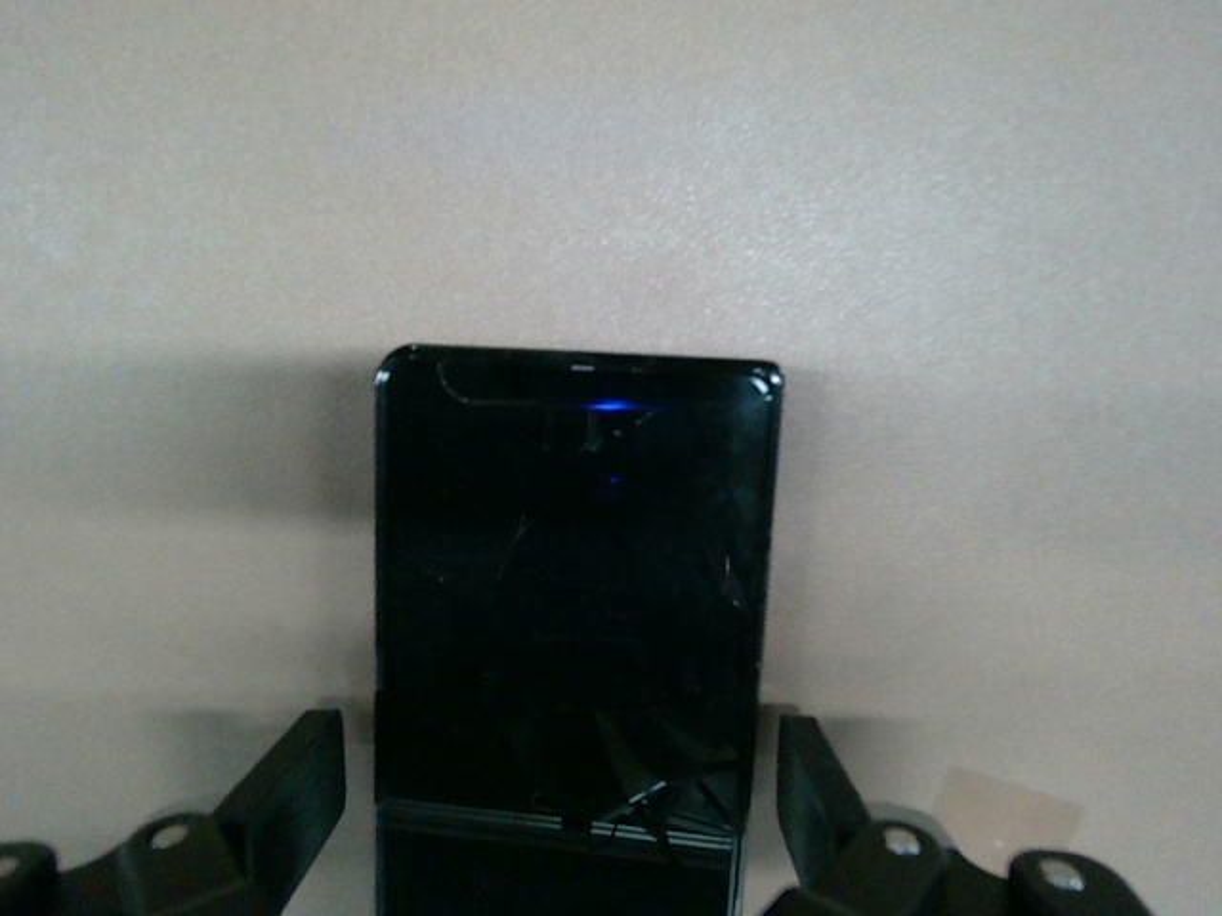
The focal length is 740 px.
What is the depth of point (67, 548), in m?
0.144
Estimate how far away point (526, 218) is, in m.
0.133
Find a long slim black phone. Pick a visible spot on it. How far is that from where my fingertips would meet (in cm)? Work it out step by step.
Where the fingertips would meet: at (567, 730), depth ≈ 16.4 cm
Long slim black phone: at (573, 554), depth ≈ 12.7 cm
Ahead = object depth - fingertip depth = 12.7 - 16.4 = -3.7 cm
Right of the fingertips ≈ 0.4 cm
Down from the fingertips ≈ -4.4 cm
Straight-line distance = √(ahead² + right² + down²) = √((-3.7)² + 0.4² + (-4.4)²) = 5.8 cm
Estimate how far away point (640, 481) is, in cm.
12.5
